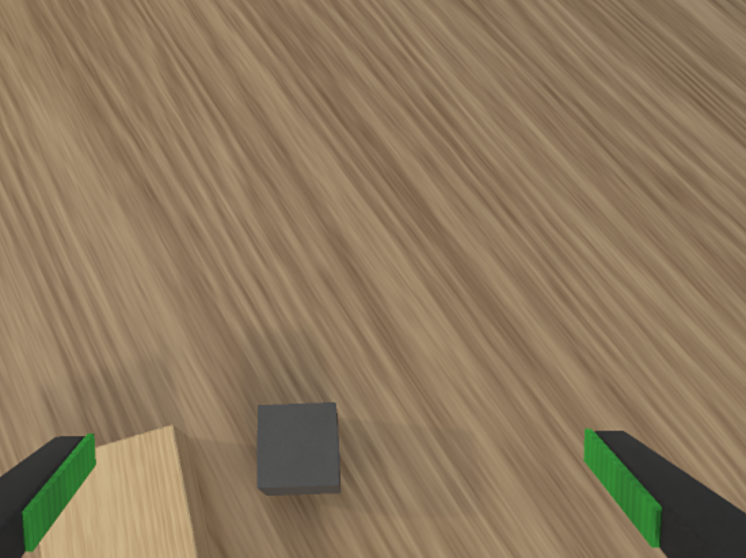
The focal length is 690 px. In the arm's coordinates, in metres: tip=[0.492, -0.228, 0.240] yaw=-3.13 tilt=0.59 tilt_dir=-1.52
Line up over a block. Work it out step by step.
Block: at (297, 448)
Spot straight below the gripper: (349, 514)
Gap right in the picture ≈ -0.021 m
Gap up in the picture ≈ 0.023 m
Picture right, in the arm's axes = (cos(yaw), sin(yaw)) = (cos(-3.13), sin(-3.13)) = (-1.000, -0.012)
Picture up, in the arm's axes = (-sin(yaw), cos(yaw)) = (0.012, -1.000)
Move = gap right * picture right + gap up * picture up = -0.021 * (-1.000, -0.012) + 0.023 * (0.012, -1.000) = (0.021, -0.023) m
Target = tip + move = (0.492, -0.228) + (0.021, -0.023) = (0.513, -0.251) m
Distance to move = sqrt(0.021^2 + (-0.023)^2) = 0.031 m
Lined up before the move (within 0.02 m)? 0.031 >= 0.02, so no
